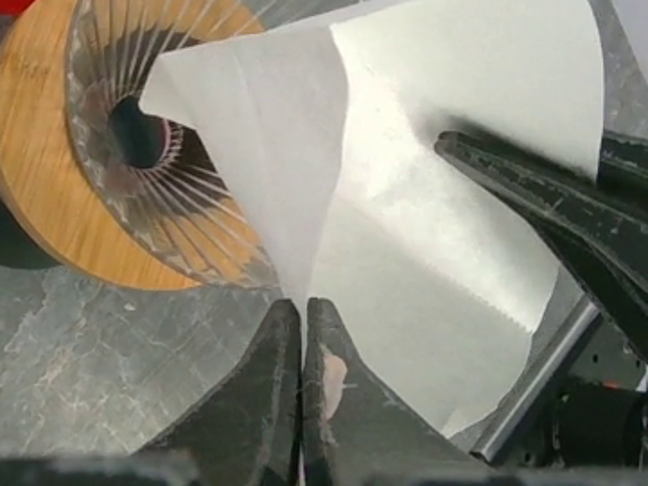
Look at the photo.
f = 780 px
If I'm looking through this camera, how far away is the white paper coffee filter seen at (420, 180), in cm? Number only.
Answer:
16.1
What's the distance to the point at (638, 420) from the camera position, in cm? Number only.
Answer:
50.3
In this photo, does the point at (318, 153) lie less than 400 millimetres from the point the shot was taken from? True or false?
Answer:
true
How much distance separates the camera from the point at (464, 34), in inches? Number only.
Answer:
5.9
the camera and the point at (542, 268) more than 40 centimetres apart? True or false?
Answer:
false
